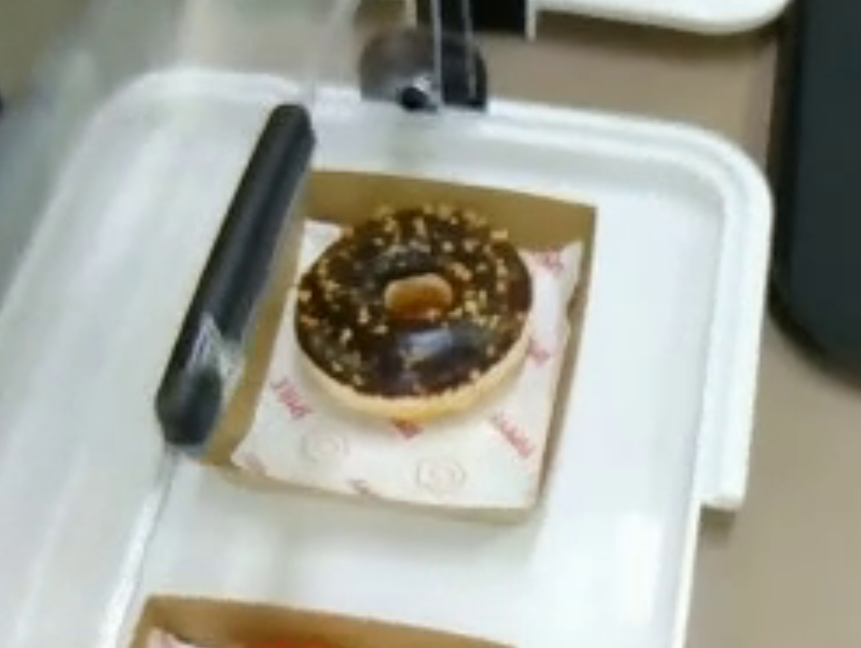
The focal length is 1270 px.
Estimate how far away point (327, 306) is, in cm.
48.1
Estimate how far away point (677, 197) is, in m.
0.545
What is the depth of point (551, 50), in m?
0.605
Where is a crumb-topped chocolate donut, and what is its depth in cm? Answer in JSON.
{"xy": [414, 306], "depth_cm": 49.7}
